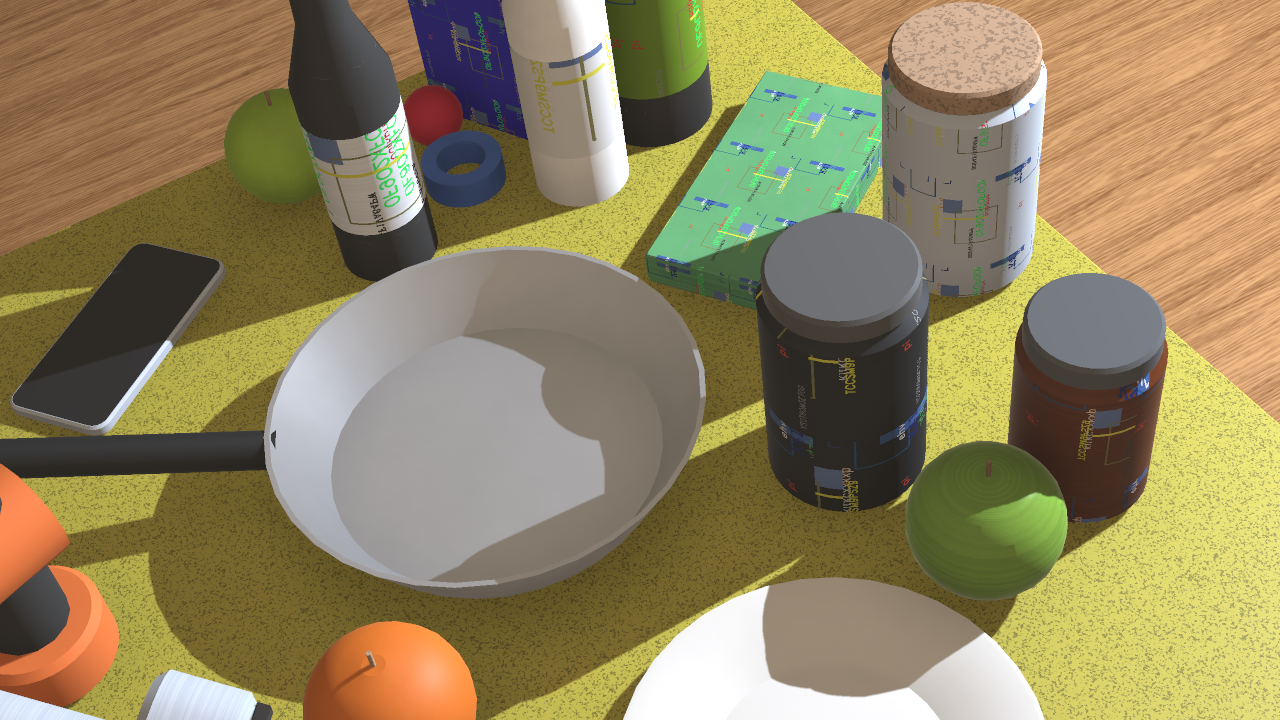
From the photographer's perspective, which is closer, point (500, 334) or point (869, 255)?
point (869, 255)

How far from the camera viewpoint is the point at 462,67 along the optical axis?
1.152m

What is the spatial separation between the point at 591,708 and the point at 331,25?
0.393 metres

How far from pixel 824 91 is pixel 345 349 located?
0.350 metres

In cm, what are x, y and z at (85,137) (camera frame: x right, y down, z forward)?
(-68.0, -27.3, 218.4)

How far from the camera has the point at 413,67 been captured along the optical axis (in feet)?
7.247

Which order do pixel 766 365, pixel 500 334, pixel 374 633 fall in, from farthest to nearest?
pixel 500 334
pixel 766 365
pixel 374 633

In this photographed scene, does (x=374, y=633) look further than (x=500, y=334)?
No

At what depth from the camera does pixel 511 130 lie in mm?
1171

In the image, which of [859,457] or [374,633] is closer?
[374,633]

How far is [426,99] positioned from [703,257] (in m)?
0.228

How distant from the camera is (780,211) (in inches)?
41.99

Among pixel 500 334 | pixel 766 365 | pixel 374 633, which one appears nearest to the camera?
pixel 374 633

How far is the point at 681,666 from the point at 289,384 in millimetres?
280

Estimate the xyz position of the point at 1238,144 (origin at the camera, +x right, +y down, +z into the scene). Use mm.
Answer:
(659, -237, 1962)

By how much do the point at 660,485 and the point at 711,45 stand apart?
1.312 feet

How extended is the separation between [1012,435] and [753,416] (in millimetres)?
152

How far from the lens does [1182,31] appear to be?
6.891 feet

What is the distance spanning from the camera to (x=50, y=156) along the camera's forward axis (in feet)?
7.109

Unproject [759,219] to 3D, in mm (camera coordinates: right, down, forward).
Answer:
(71, -84, 1064)

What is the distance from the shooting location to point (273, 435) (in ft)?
3.153

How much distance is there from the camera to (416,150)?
1.174 m

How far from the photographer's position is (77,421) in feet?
3.385
